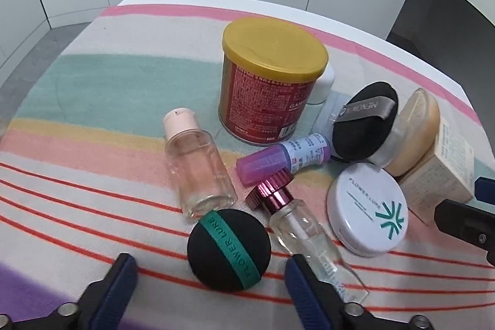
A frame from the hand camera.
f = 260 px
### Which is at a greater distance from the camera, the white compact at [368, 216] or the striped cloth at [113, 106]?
striped cloth

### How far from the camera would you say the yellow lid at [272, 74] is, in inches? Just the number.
4.1

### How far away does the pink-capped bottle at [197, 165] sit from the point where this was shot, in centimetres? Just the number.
12.6

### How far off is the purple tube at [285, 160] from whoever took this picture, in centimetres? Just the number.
13.2

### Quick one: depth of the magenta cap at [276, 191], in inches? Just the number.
4.8

